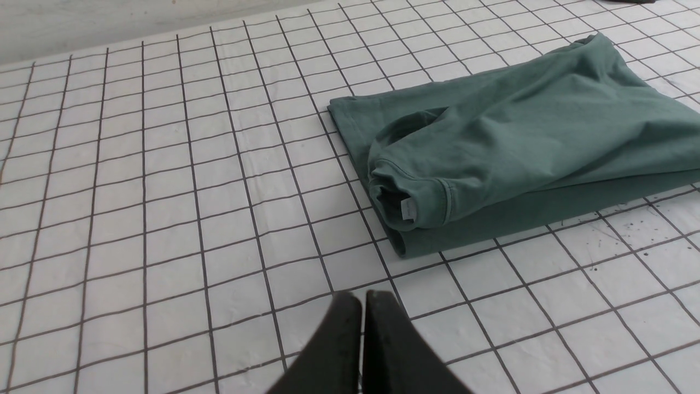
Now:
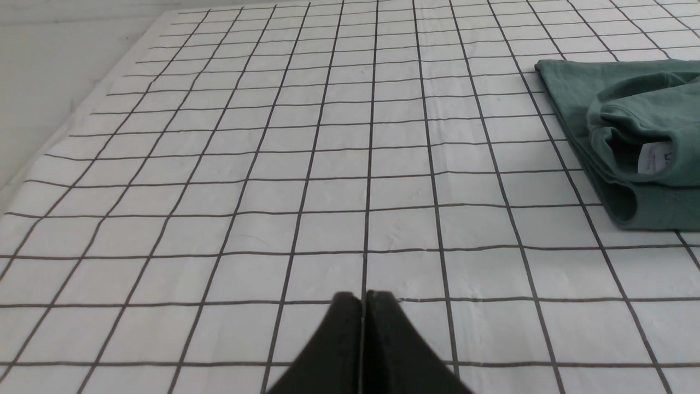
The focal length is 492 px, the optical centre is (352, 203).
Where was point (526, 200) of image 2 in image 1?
[333, 246]
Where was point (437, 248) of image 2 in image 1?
[270, 311]
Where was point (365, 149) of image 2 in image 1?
[194, 221]
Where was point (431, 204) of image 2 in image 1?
[259, 269]
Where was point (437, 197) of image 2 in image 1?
[264, 260]
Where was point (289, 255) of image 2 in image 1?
[143, 352]
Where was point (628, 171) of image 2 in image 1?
[394, 222]
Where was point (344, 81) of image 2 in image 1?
[161, 145]
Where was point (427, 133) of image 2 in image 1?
[247, 193]
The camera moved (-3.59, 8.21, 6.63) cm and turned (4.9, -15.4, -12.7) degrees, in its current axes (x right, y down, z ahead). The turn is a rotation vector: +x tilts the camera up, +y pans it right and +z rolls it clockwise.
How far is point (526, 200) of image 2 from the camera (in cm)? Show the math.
In image 1: (333, 246)
Lens distortion: small
Without the rotation = (333, 246) rotated by (-4.9, 15.4, 12.7) degrees = (453, 300)
Disparity in y = 300 - 200 = 100 px
Pixels from centre = 300 - 203 = 97 px
Depth = (focal length · move down - pixels from centre · move ahead) / disparity = (492 · 8.21 - 97 · 6.63) / 100 = (4039.32 - 643.11) / 100 = 3396.21 / 100 = 34.0 cm
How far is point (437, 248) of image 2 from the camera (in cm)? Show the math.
In image 1: (270, 311)
Lens distortion: small
Without the rotation = (270, 311) rotated by (-4.9, 15.4, 12.7) degrees = (375, 348)
Disparity in y = 348 - 248 = 100 px
Pixels from centre = 348 - 203 = 145 px
Depth = (focal length · move down - pixels from centre · move ahead) / disparity = (492 · 8.21 - 145 · 6.63) / 100 = (4039.32 - 961.35) / 100 = 3077.97 / 100 = 30.8 cm
